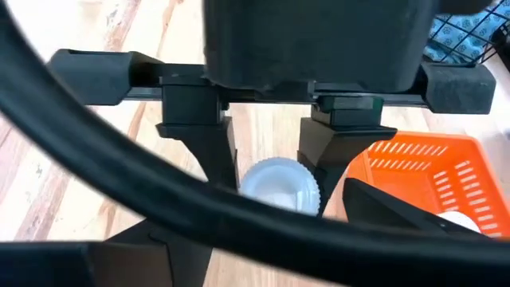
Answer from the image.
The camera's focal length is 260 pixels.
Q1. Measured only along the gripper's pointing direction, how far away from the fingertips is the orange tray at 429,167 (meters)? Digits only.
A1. 0.139

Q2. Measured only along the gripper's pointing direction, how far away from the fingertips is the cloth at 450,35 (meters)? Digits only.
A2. 0.254

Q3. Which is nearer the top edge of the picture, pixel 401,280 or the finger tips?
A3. the finger tips

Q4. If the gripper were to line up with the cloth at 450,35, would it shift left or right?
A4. right

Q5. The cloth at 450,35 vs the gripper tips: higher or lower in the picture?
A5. higher

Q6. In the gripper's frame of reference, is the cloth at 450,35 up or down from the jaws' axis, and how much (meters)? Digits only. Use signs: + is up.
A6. 0.072

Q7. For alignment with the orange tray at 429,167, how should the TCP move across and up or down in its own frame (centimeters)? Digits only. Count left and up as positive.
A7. -16.5, -5.7

